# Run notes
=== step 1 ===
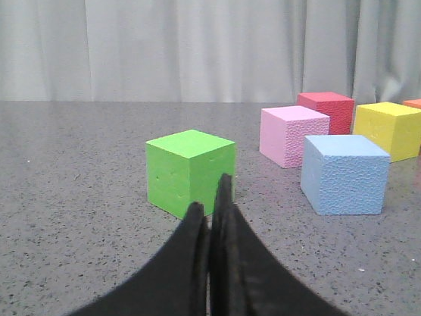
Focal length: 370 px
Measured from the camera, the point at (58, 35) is 0.742 m away.
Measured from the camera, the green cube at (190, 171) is 0.307 m away.
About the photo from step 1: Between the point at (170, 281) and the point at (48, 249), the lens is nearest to the point at (170, 281).
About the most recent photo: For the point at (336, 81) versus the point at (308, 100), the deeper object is the point at (336, 81).
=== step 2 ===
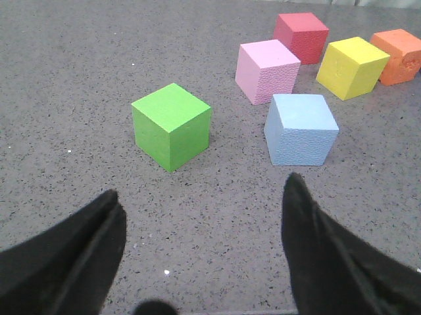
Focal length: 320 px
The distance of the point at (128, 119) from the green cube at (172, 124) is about 0.114 m.
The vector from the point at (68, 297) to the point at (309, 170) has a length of 0.330 m.
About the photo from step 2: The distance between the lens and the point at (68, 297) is 0.075 m.
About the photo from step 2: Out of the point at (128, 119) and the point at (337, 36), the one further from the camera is the point at (337, 36).
